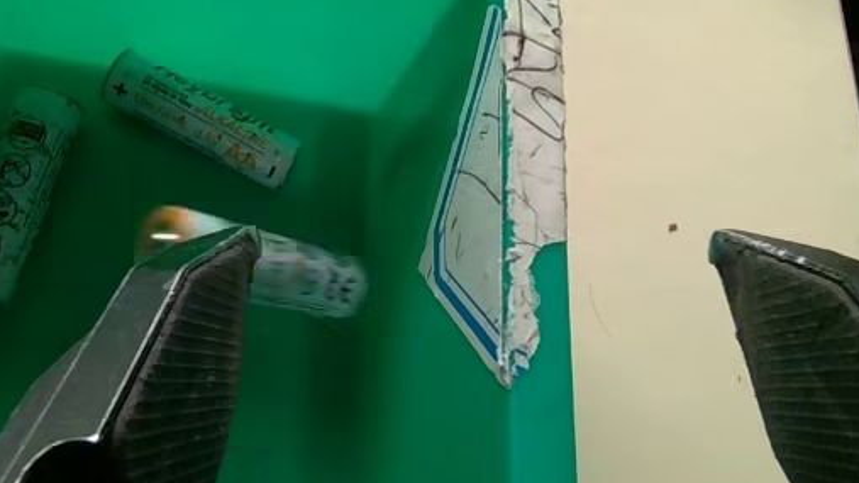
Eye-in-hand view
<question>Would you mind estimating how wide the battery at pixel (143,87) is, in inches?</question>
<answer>0.6 inches, roughly.</answer>
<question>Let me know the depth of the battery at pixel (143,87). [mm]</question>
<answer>Somewhere near 173 millimetres.</answer>
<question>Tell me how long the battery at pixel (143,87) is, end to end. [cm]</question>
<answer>I'd guess 5.3 centimetres.</answer>
